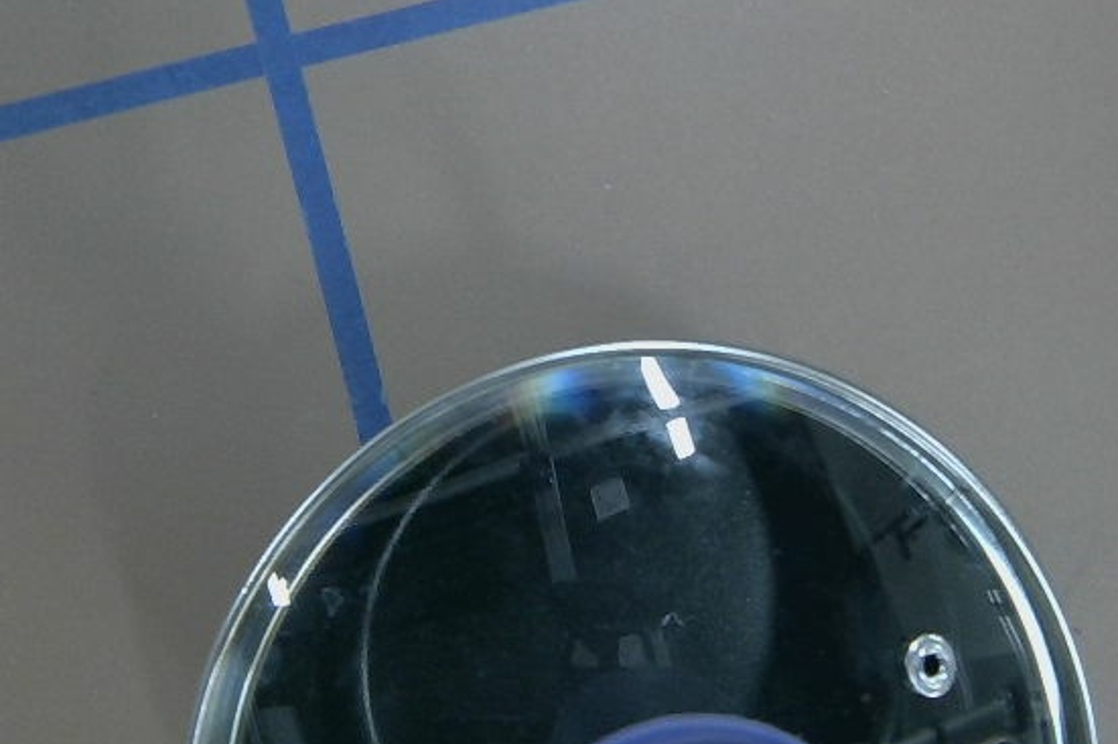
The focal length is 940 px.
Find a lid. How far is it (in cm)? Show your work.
Pixel: (613, 538)
Edges: (254, 574), (1039, 574)
Size in pixels = 1039 - 254 = 785 px
True size: about 18.0 cm
Depth = focal length * true size / size in pixels = 940 * 18.0 / 785 = 21.6 cm
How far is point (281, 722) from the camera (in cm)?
21.4
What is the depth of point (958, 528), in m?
0.224
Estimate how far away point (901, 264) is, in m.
0.277
